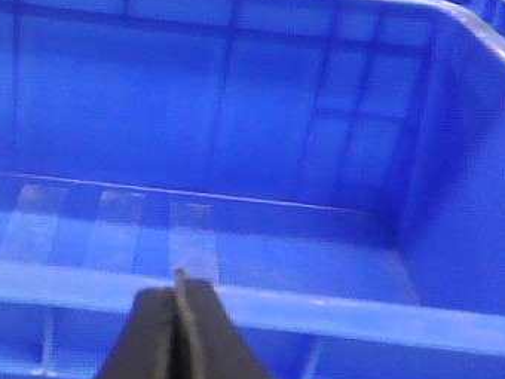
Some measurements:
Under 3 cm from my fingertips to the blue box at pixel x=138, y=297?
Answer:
yep
